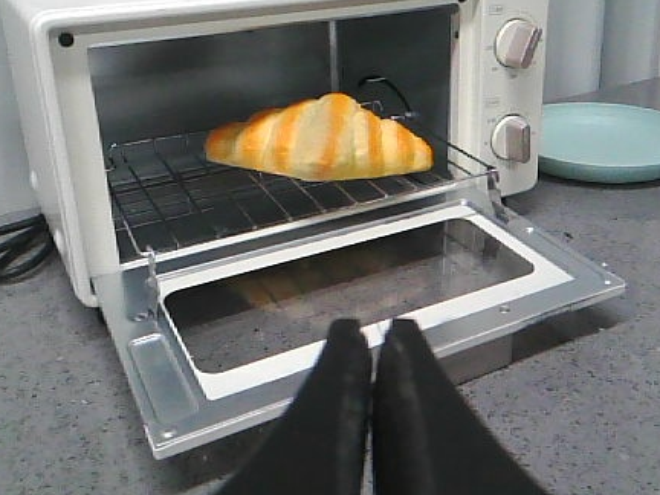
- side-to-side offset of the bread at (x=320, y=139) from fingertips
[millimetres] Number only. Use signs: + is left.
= 29
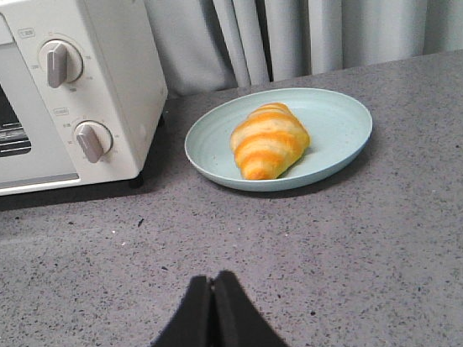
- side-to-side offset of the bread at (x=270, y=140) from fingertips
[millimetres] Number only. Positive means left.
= -59
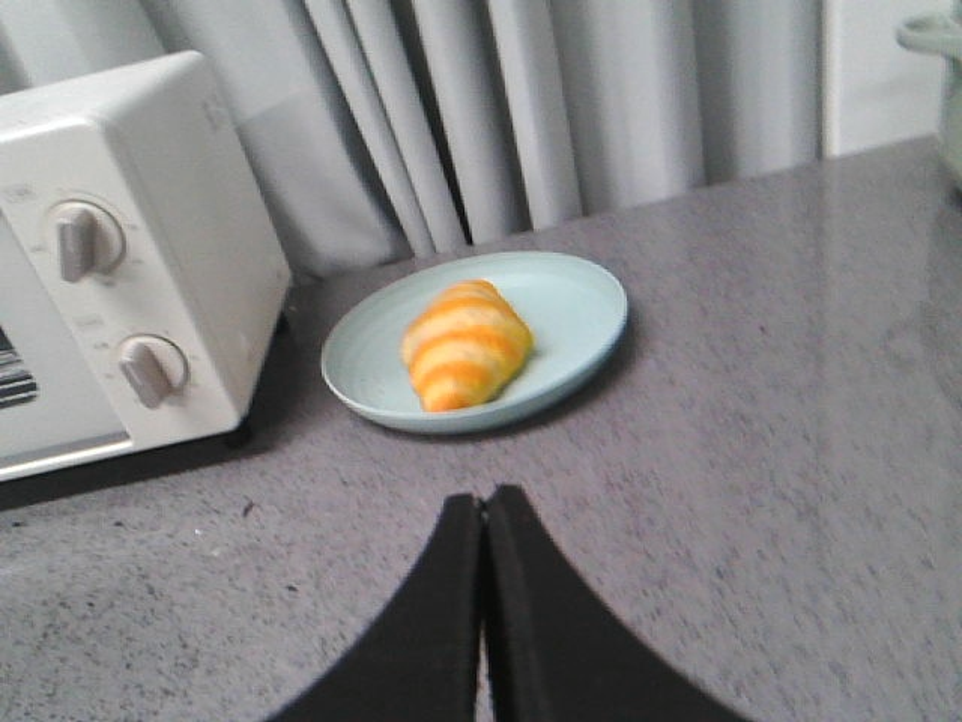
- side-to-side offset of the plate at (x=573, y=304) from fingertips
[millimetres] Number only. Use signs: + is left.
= -64
